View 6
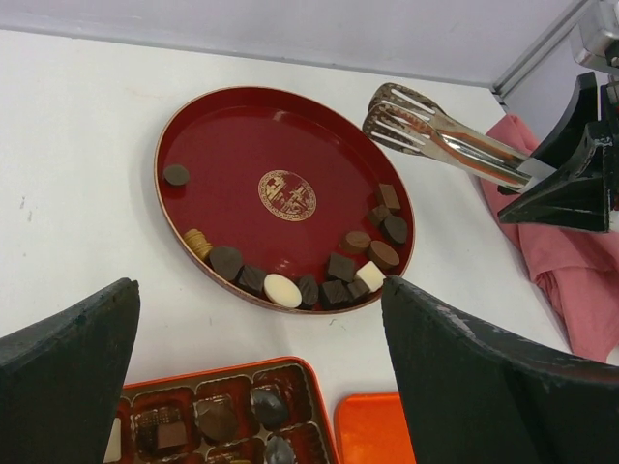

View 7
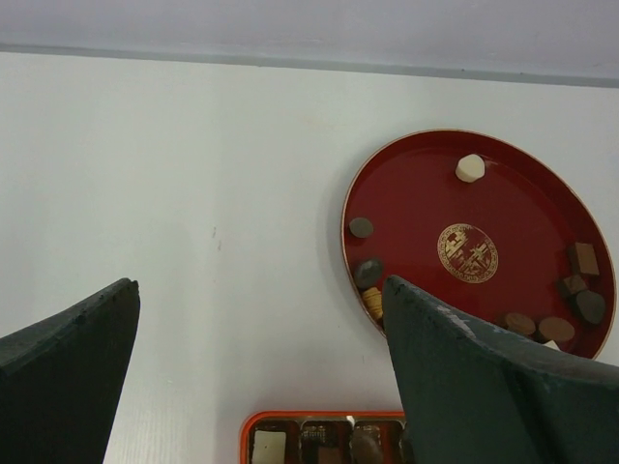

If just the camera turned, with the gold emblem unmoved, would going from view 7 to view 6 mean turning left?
no
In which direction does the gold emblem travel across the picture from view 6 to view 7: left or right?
right
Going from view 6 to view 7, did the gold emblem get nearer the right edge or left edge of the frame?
right edge
